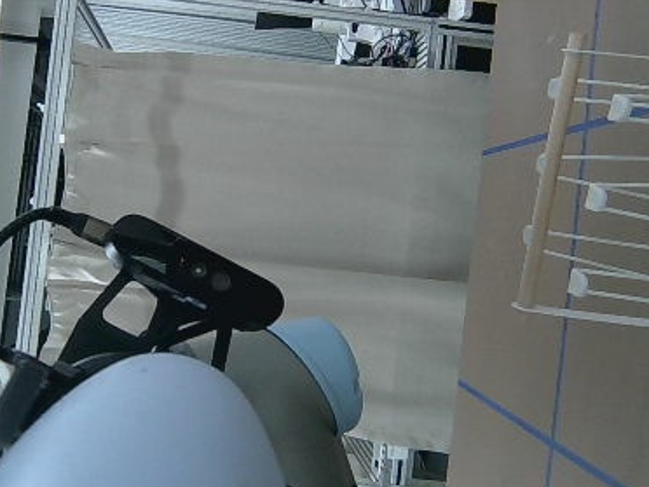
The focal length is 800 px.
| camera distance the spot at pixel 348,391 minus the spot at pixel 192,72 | -146 cm |
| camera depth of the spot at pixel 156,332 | 40 cm |
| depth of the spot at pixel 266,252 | 195 cm |
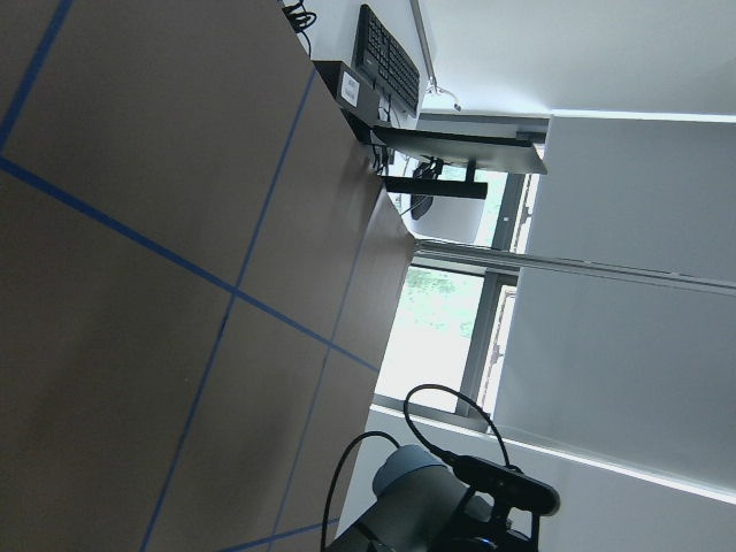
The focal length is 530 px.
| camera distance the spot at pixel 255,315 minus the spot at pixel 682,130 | -173 cm |
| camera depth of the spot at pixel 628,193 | 259 cm |
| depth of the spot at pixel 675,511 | 214 cm |
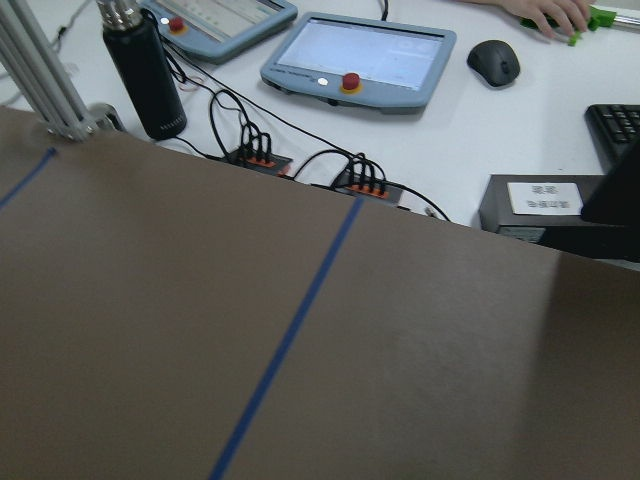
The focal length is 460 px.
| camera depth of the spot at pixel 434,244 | 49 cm |
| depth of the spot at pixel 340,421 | 39 cm |
